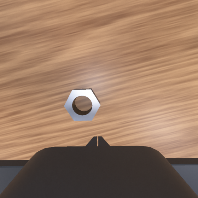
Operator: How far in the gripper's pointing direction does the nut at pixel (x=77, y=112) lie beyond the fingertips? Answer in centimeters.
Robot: about 4.0 centimeters
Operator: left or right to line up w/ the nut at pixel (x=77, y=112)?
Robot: left
